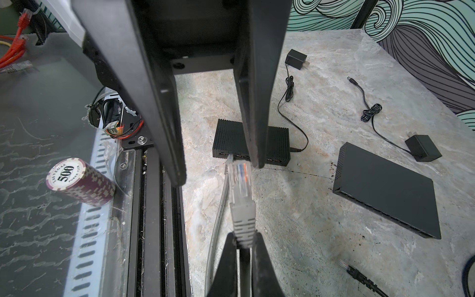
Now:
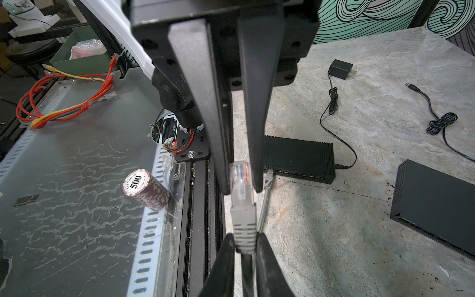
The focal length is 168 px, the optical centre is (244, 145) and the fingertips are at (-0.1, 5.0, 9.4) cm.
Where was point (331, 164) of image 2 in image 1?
[287, 148]
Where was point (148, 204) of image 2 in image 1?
[86, 199]
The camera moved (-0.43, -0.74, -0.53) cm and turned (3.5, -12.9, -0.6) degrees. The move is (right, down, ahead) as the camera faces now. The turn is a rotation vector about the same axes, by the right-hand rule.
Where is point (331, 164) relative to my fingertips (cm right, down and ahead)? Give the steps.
Match in image 1: (287, 148)
Lens distortion: small
With the camera's turn undone = (287, 148) rotated by (-3.5, 12.9, 0.6) degrees = (331, 160)
Shift in y = 160 − 164 = -4 px, too small to triangulate
Depth ≈ 28.7 cm
Right of the camera ≈ 14.9 cm
Down from the camera ≈ 3.1 cm
Offset = (right, down, depth) − fingertips = (14.9, 3.1, 28.7) − (-0.1, 5.0, 9.4) = (15.0, -1.9, 19.3) cm
Would closing now pinch that exact spot? no
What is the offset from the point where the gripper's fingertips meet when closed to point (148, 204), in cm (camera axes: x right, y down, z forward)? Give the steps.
Match in image 1: (86, 199)
Lens distortion: small
With the camera's turn undone = (86, 199) rotated by (-3.5, 12.9, 0.6) degrees = (143, 200)
Shift in x = 143 − 148 = -5 px, too small to triangulate
Depth ≈ 27.0 cm
Right of the camera ≈ -15.5 cm
Down from the camera ≈ 8.9 cm
Offset = (right, down, depth) − fingertips = (-15.5, 8.9, 27.0) − (-0.1, 5.0, 9.4) = (-15.4, 3.9, 17.6) cm
Would closing now pinch that exact spot? no
